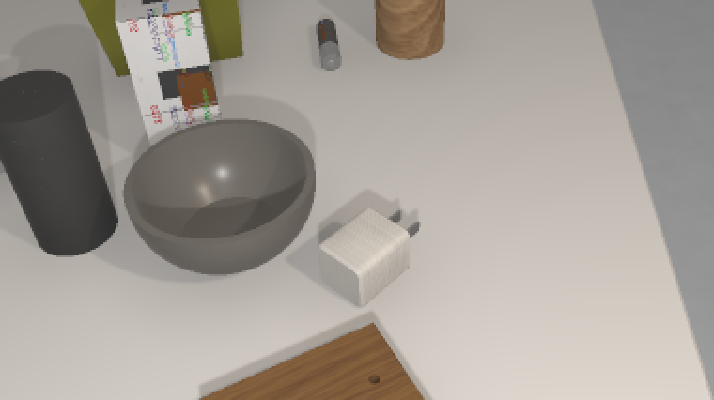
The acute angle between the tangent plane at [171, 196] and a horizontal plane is 57 degrees.
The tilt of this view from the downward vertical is 47 degrees.
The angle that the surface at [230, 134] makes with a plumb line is 6 degrees.
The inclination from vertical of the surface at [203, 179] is 35 degrees.
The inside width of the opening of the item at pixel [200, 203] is 9 cm.
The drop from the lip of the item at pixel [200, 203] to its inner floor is 4 cm.
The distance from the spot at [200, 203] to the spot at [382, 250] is 12 cm.
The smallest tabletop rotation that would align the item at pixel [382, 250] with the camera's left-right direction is 47 degrees.
